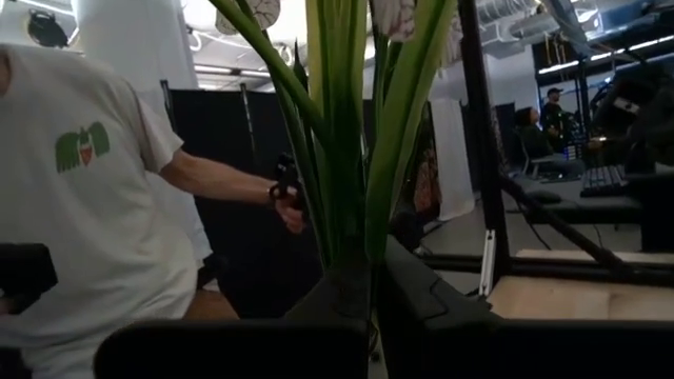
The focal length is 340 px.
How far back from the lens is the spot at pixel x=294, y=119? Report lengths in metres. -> 0.106m
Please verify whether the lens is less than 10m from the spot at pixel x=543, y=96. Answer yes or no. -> Yes
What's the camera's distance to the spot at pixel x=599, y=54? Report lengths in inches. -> 173.9in
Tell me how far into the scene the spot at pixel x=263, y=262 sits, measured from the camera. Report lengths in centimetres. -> 228.7cm
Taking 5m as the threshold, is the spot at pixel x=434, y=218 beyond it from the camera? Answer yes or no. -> No
